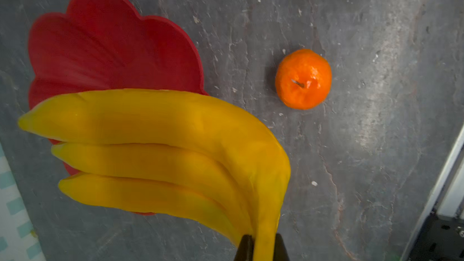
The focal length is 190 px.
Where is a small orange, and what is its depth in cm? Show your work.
Location: (304, 75)
Edge pixels: (275, 75), (331, 82)
Span in pixels = √((331 - 275)² + (82 - 75)²) = 56 px
True span ≈ 5.8 cm
Distance = focal length · true span / span in pixels = 190 · 5.8 / 56 = 19.7 cm
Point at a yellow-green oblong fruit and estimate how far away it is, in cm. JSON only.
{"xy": [153, 161], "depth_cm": 14.9}
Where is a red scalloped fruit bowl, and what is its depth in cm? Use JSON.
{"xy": [97, 47], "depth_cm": 23.3}
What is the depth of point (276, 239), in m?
0.086
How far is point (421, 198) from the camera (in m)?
0.256
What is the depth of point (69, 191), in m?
0.162
